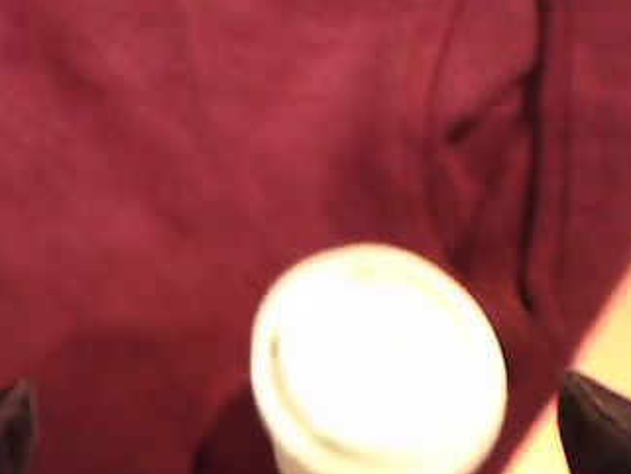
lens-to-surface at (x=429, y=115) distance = 19.5 centimeters
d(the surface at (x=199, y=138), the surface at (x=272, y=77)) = 2.4 centimeters
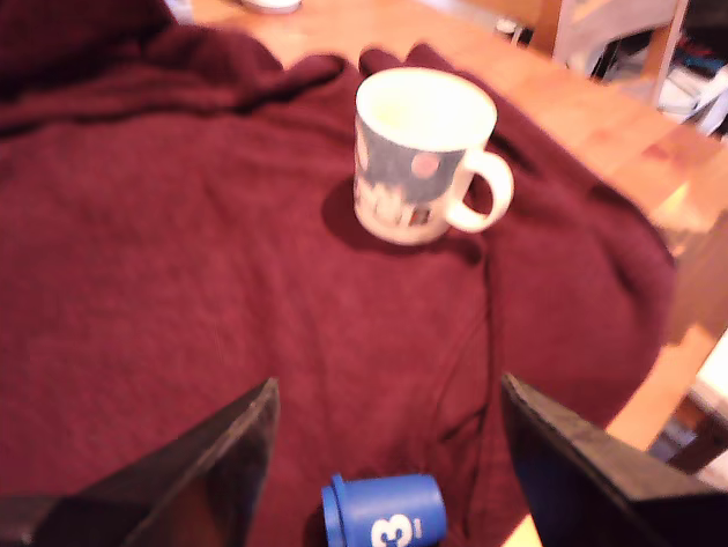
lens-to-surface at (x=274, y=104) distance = 43.5 centimeters
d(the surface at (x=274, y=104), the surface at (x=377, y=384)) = 27.4 centimeters
